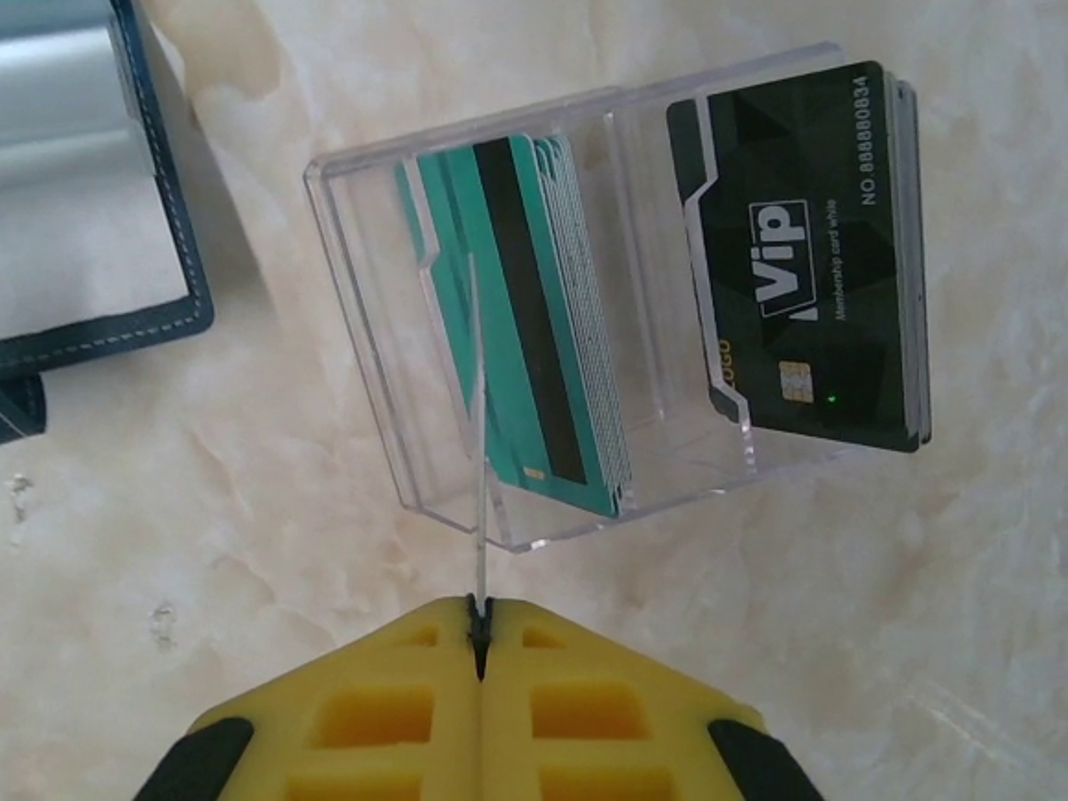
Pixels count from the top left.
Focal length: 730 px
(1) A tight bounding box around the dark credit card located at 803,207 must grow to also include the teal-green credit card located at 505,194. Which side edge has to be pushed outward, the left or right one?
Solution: left
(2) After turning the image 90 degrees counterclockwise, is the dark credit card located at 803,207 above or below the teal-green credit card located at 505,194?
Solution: above
